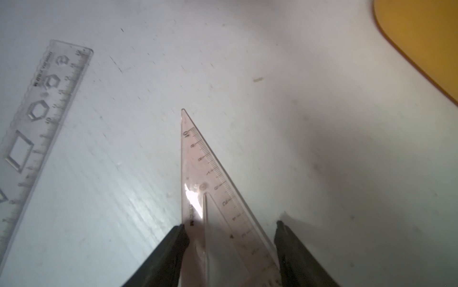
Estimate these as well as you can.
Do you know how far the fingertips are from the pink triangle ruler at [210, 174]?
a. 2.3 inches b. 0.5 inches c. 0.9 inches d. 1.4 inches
d.
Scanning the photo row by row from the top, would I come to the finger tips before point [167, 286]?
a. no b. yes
b.
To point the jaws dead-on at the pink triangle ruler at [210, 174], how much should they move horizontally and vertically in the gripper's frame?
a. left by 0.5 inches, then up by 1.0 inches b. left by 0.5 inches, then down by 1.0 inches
a.
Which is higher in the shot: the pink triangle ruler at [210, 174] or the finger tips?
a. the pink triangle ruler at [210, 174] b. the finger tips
a.
